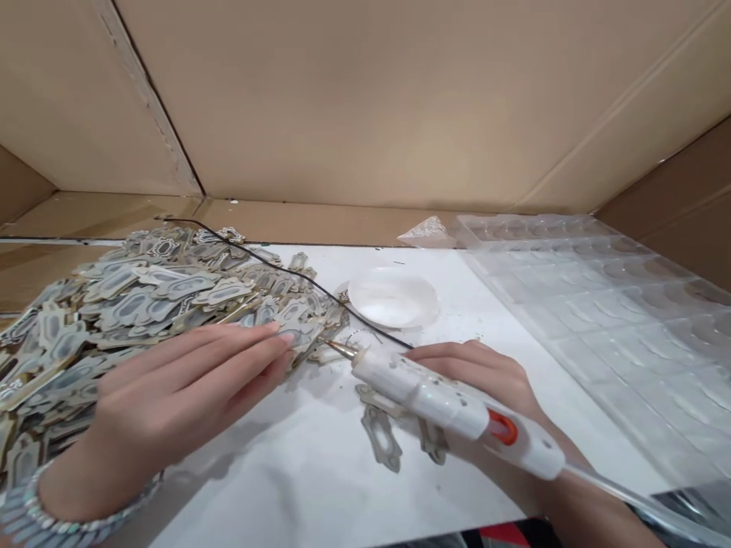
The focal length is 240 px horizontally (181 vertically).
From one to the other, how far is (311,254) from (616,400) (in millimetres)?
454

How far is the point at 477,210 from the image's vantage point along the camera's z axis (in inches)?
23.20

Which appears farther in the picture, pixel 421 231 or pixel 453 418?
pixel 421 231

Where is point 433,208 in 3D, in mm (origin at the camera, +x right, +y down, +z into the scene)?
(157, -205, 570)

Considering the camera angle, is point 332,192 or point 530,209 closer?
point 332,192

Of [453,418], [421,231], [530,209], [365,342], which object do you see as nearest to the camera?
[453,418]

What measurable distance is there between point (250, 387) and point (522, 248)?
51.3cm

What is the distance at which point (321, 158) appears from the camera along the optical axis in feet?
1.444

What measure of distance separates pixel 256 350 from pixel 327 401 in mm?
156

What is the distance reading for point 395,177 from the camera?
18.86 inches

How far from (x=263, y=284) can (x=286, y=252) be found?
0.099 meters

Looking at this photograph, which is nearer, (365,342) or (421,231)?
(365,342)

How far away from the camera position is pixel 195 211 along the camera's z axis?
16.39 inches

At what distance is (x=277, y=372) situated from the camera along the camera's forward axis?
15.9 cm

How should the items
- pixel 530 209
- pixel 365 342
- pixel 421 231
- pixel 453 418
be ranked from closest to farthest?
pixel 453 418 < pixel 365 342 < pixel 421 231 < pixel 530 209

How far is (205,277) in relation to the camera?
0.763 feet

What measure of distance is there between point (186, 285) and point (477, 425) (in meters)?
0.264

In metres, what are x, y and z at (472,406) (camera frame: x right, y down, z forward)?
(0.054, 0.090, 0.128)

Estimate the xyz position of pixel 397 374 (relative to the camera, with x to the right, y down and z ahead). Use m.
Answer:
(0.017, 0.072, 0.133)

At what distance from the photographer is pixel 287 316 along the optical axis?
248mm

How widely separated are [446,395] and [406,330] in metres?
0.189

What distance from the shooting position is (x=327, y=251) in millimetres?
410

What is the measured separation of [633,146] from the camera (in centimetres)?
48.6
